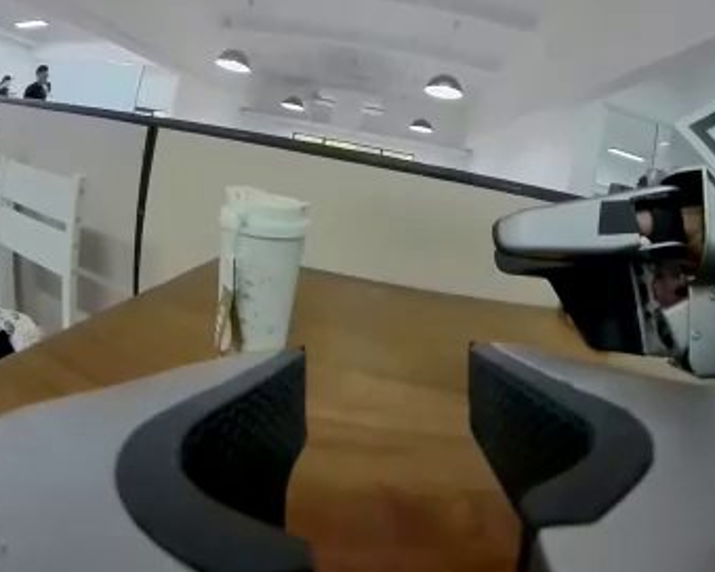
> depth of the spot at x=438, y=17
3.255 meters
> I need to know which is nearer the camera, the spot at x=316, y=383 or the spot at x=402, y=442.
The spot at x=402, y=442
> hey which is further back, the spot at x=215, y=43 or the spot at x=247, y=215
The spot at x=215, y=43
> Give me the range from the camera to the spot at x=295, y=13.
3.738 meters
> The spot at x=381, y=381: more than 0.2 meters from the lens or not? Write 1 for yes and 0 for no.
1
